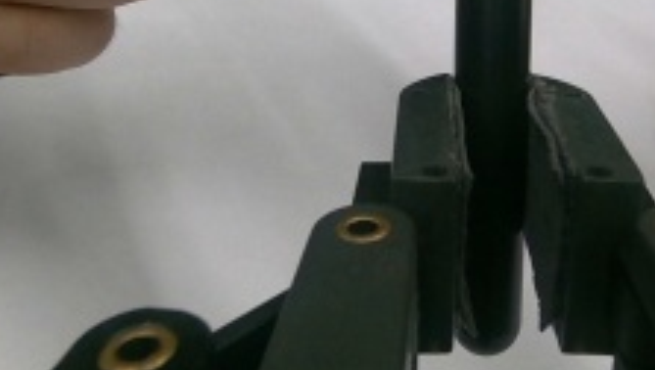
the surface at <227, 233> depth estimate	7.7 inches
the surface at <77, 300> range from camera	7.1 inches
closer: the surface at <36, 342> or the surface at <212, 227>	The surface at <36, 342>
